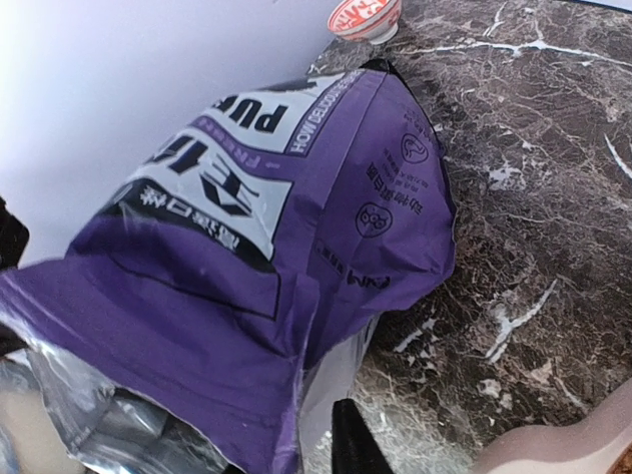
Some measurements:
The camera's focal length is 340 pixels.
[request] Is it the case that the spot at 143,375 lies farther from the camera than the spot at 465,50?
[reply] No.
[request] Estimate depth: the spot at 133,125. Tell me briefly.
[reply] That's 0.484 metres.
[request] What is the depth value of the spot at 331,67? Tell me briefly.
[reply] 0.483 metres or so.
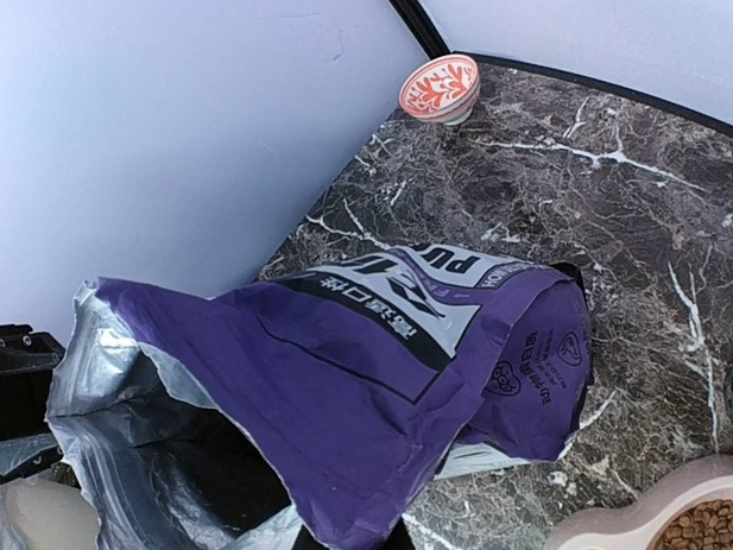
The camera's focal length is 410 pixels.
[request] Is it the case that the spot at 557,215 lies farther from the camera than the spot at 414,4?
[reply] No.
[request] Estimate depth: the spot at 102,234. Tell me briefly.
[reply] That's 0.499 metres.
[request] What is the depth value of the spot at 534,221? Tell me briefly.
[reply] 0.391 metres or so.
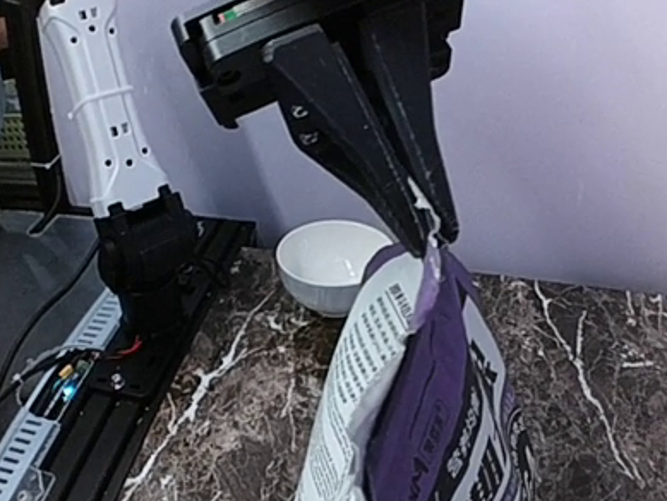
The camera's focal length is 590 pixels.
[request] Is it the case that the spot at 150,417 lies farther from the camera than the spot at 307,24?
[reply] Yes.
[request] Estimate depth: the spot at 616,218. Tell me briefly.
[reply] That's 0.661 metres.
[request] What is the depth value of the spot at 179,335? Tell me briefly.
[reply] 0.563 metres or so.
